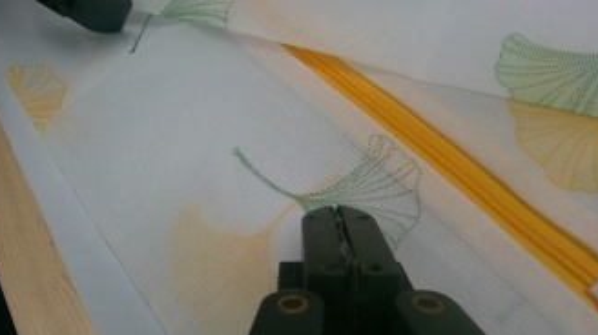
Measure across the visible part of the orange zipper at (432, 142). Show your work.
Real span ≈ 10.5 cm
Endpoints: (329, 55), (596, 280)
Span in the image = √((596 - 329)² + (280 - 55)²) = 349 px
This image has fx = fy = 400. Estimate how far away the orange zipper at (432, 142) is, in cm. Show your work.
Depth = focal length · real span / span in the image = 400 · 10.5 / 349 = 12.0 cm
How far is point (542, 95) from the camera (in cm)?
12.0
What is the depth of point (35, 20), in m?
0.175
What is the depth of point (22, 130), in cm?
15.2
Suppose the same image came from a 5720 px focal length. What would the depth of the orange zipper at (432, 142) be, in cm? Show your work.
Depth = focal length · real span / span in the image = 5720 · 10.5 / 349 = 172.1 cm
